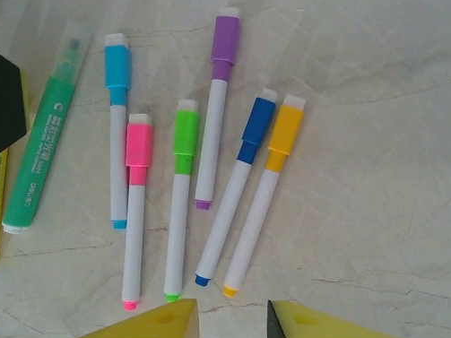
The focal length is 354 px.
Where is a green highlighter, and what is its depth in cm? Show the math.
Pixel: (46, 148)
Endpoints: (13, 233), (80, 26)
Span in the image = √((80 − 13)² + (233 − 26)²) = 218 px
Actual span ≈ 13.5 cm
Distance = focal length × actual span ÷ span in the image = 354 × 13.5 ÷ 218 = 21.9 cm
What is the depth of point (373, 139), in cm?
18.8
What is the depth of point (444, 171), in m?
0.182
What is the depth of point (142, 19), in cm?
21.2
